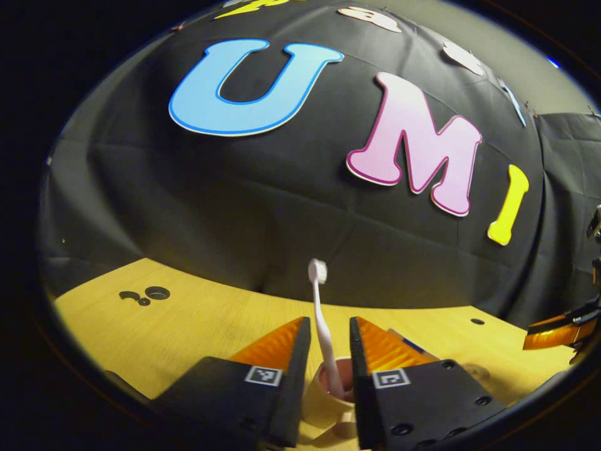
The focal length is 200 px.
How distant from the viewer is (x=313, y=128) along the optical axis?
12.03 inches

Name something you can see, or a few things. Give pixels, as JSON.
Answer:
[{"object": "toothpaste", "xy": [409, 342]}, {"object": "toothbrush", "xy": [317, 294]}, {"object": "cup", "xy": [325, 394]}]

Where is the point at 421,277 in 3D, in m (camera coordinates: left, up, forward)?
(-0.293, -0.148, 0.414)

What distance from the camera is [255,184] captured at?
0.327 meters

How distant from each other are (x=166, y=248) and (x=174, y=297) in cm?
11.7

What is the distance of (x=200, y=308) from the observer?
28.9 cm

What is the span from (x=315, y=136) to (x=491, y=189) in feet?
1.677

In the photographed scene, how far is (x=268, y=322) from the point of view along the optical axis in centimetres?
31.1

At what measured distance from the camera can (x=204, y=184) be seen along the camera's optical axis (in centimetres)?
32.0

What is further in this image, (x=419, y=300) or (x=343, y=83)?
(x=419, y=300)

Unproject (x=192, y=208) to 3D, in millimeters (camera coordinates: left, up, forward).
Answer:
(200, 36, 329)

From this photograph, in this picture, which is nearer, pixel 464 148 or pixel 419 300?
pixel 464 148

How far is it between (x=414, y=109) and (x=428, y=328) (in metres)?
0.576

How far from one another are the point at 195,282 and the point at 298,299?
229 mm

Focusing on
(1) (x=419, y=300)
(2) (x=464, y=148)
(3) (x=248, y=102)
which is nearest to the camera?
(3) (x=248, y=102)

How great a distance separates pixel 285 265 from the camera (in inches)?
14.97

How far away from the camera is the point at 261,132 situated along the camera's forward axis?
11.76 inches

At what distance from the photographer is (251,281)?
39.2cm
